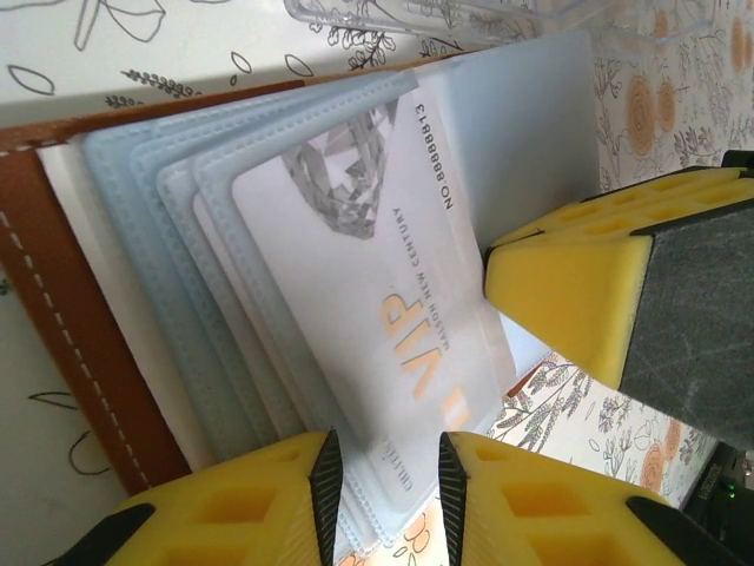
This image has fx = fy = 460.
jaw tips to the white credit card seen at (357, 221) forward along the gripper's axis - 1.9 cm
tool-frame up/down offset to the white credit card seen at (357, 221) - up by 4.3 cm
